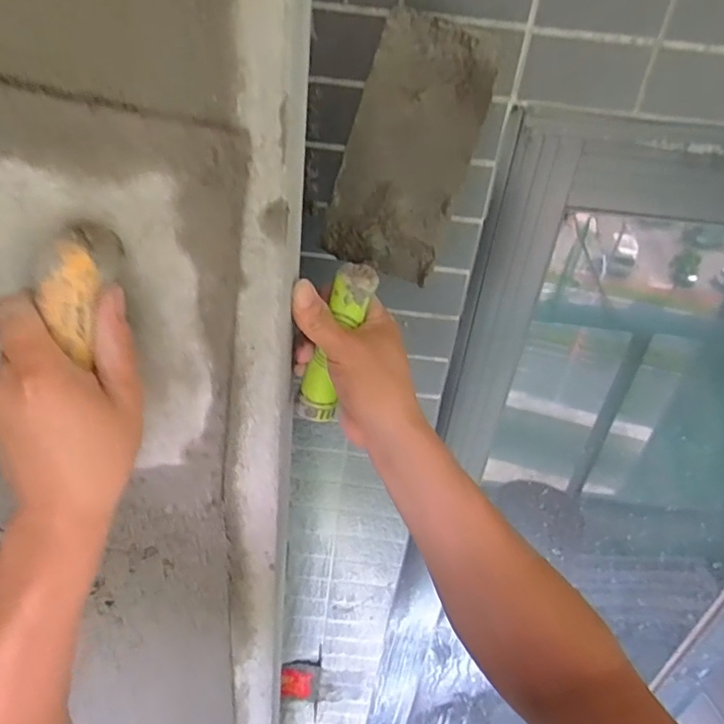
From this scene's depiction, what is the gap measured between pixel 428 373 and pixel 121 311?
363 mm

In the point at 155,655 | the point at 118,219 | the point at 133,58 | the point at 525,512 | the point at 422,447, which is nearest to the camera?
the point at 133,58

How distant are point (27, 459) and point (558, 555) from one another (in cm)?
79.1

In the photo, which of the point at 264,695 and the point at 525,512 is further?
the point at 525,512

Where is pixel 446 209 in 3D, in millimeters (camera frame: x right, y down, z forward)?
(64, -116, 421)

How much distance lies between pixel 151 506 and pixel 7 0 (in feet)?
1.11

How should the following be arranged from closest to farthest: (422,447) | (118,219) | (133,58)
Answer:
(133,58) < (118,219) < (422,447)

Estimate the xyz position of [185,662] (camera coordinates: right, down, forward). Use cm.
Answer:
(-19.1, 32.5, 56.8)

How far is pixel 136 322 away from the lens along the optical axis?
1.134 ft

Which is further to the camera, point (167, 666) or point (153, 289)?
point (167, 666)

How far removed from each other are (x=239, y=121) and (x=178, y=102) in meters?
0.03

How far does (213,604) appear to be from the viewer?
50.4 cm

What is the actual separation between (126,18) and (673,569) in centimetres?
103.1

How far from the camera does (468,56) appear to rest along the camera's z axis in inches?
14.95

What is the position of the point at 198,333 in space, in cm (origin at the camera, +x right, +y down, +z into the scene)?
(-10.6, -1.8, 34.7)

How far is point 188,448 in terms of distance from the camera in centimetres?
39.7

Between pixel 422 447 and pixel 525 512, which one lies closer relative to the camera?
pixel 422 447

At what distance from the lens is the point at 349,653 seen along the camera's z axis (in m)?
0.88

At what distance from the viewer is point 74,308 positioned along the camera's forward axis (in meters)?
0.28

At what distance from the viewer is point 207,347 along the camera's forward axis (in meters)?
0.35

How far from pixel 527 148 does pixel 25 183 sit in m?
0.43

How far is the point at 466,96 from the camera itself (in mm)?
389

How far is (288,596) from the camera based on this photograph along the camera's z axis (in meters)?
0.81
